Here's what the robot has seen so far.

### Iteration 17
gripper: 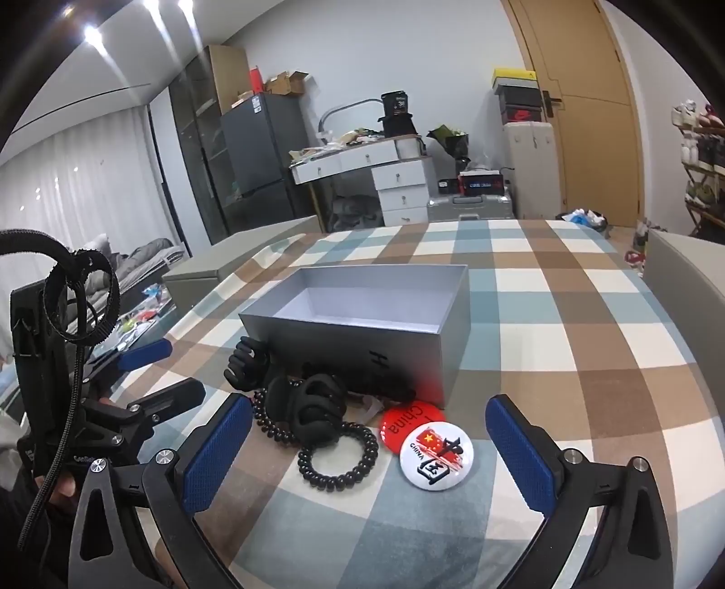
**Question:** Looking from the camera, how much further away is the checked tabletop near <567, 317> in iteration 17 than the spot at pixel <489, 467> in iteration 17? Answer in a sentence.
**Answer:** My estimate is 3.5 in.

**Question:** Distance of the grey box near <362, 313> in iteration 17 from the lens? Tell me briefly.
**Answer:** 11.1 in.


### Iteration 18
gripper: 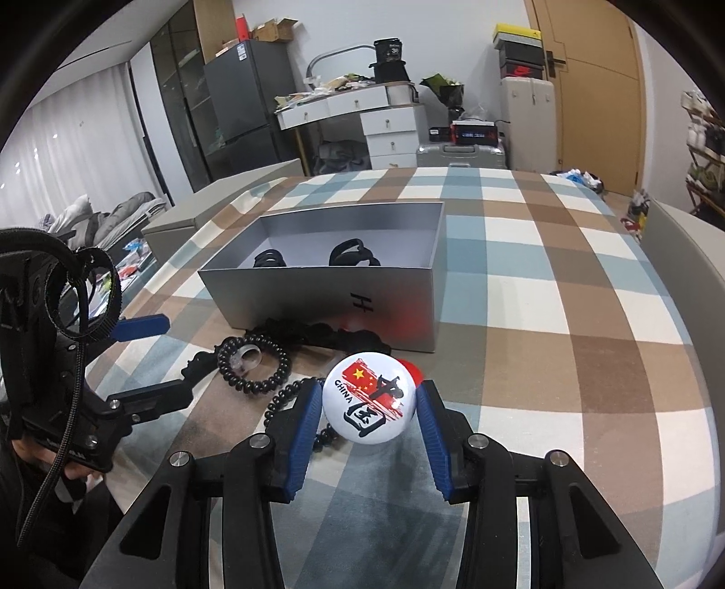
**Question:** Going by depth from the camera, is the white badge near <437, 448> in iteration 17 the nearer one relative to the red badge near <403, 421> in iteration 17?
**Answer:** yep

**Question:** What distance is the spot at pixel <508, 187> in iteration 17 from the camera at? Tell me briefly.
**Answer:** Somewhere near 52.9 in.

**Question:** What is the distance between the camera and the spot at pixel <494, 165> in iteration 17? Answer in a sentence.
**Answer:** The camera is 65.2 in from the spot at pixel <494, 165> in iteration 17.

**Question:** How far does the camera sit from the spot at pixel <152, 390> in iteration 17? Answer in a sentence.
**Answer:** Its depth is about 10.5 in.

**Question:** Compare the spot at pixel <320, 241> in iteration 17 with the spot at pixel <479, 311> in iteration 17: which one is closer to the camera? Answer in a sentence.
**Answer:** That would be the spot at pixel <479, 311> in iteration 17.

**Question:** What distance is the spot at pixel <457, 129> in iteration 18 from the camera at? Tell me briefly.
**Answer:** 43.8 in from the camera.

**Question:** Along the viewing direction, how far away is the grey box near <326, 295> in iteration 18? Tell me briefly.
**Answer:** About 6.5 in from the camera.

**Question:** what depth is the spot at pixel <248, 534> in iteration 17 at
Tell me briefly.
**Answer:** 4.6 in, roughly.

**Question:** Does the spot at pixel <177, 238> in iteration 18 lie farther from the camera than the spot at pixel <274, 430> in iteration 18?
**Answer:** yep

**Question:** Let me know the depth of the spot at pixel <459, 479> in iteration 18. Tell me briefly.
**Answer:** Roughly 2.5 in.

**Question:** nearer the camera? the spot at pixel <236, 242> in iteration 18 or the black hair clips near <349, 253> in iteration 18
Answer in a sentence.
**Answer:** That's the black hair clips near <349, 253> in iteration 18.

